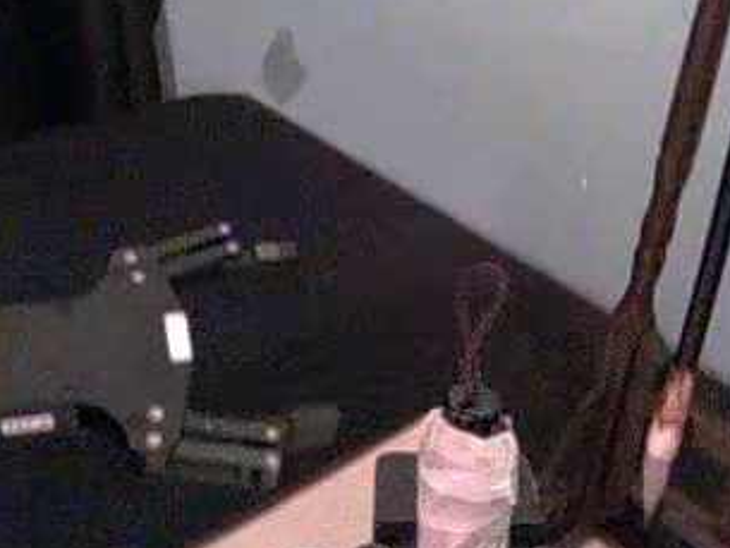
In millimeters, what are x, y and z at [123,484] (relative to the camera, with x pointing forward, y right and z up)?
(481, -118, -103)

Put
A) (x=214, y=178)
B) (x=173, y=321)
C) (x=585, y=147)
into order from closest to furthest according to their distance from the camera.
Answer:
(x=173, y=321) → (x=585, y=147) → (x=214, y=178)

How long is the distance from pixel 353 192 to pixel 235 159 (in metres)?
0.11

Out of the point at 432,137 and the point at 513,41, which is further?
the point at 432,137

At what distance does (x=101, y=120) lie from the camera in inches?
32.67

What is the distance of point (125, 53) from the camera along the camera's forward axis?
931 mm

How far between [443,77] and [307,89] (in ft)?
0.57

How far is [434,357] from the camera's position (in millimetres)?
565

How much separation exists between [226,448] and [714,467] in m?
0.19

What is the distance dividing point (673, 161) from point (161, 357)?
0.20m

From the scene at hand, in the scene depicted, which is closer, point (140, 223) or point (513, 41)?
point (513, 41)

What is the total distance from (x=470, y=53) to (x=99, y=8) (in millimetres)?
433

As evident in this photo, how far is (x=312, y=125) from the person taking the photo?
80.9 cm

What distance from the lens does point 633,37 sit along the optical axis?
20.43 inches

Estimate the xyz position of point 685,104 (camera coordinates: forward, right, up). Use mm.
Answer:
(317, 111, 59)

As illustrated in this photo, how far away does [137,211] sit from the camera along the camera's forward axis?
701 millimetres

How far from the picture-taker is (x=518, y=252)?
659mm

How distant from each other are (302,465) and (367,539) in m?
0.06

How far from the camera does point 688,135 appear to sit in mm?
323

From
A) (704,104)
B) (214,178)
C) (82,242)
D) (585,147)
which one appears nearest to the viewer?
(704,104)

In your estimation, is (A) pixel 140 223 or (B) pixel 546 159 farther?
(A) pixel 140 223

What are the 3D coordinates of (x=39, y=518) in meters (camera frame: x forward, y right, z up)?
(0.464, -0.153, -0.114)

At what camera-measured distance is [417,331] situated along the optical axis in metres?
0.58
